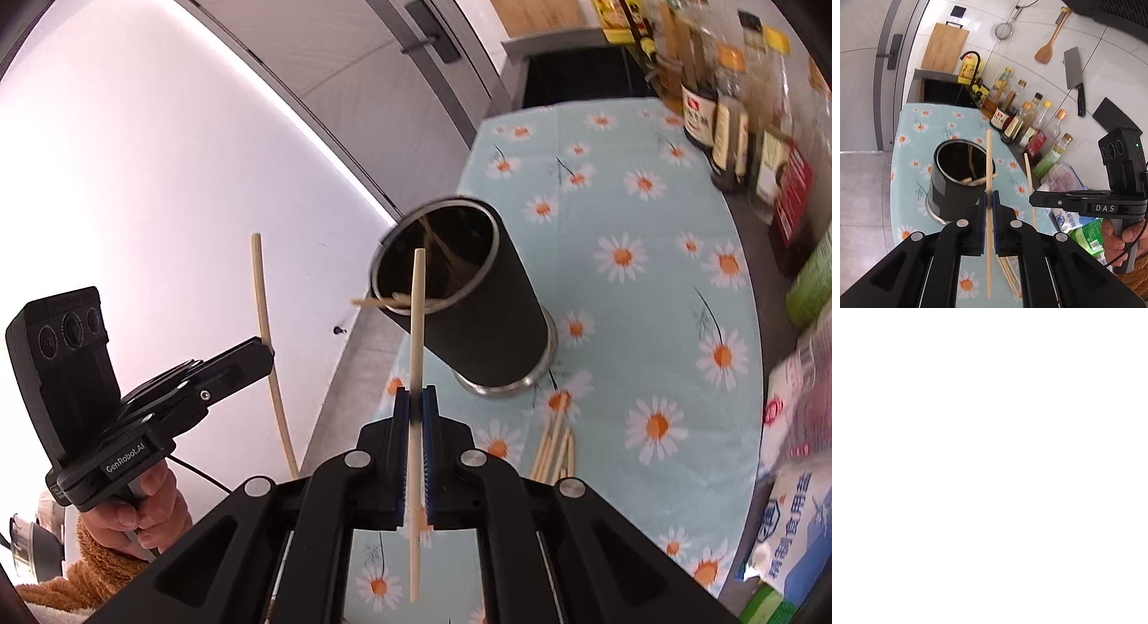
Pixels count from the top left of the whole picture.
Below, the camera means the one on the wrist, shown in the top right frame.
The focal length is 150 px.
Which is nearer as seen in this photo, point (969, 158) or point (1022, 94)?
point (969, 158)

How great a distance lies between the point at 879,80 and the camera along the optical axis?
760 millimetres

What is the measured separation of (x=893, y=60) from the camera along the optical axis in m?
0.707

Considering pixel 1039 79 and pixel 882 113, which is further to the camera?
pixel 882 113

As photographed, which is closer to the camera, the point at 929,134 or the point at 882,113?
the point at 929,134

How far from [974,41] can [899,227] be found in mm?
1178

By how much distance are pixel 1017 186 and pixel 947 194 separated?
0.303 metres

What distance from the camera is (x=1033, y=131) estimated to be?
1.855 feet

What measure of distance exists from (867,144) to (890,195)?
1.322 m

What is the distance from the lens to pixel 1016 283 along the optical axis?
0.791ft

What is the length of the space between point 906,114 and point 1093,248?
85.3cm

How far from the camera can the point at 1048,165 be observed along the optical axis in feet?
1.689

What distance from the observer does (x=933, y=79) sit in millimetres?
887

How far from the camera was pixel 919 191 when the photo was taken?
325 millimetres

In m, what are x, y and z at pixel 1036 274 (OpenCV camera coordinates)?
(0.018, 0.049, 0.043)

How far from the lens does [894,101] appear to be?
95.0 centimetres

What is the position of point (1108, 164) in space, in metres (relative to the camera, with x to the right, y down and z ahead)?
(0.169, 0.013, 0.166)
